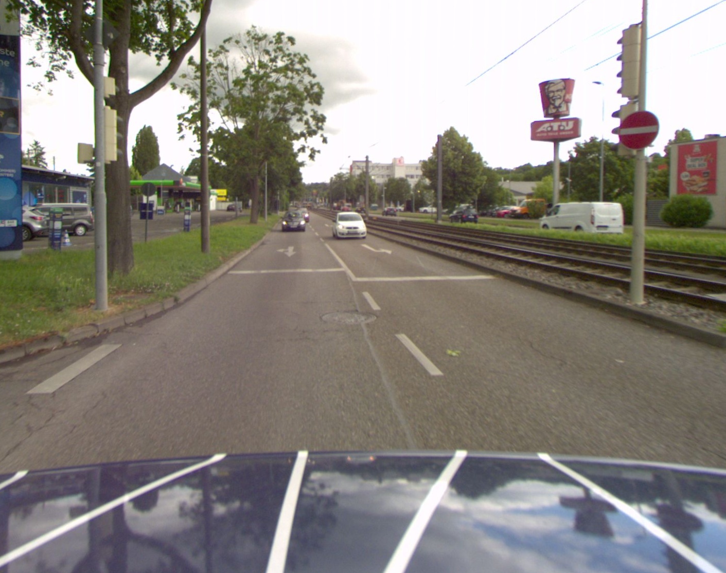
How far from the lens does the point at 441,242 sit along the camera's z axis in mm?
19803

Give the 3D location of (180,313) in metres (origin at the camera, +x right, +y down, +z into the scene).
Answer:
(-3.20, 0.47, 7.90)

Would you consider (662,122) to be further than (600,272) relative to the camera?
No

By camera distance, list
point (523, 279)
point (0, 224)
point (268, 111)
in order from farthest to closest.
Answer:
point (268, 111) > point (0, 224) > point (523, 279)

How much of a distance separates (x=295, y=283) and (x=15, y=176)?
27.8ft

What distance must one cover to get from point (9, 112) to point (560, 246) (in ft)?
60.2

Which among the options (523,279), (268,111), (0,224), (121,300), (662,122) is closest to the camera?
(662,122)

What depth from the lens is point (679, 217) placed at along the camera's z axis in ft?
112

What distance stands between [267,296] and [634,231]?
1685cm

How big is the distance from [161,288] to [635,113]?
8.50m

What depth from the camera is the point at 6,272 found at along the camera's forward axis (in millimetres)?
10563

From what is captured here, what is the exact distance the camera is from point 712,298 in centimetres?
882

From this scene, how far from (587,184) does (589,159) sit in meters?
3.97

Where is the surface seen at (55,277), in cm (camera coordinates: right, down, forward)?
(-629, -15, 887)

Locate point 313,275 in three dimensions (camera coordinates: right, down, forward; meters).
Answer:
(-1.42, -0.32, 12.44)

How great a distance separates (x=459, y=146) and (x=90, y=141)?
57.0 metres

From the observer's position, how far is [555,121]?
48.7 metres

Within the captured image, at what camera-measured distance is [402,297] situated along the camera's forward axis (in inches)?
335

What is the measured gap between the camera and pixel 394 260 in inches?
565

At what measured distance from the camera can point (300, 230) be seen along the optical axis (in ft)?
116

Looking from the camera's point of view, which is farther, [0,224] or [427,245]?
[427,245]

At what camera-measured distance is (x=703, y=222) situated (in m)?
33.5

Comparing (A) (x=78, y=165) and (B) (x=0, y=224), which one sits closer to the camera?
(A) (x=78, y=165)
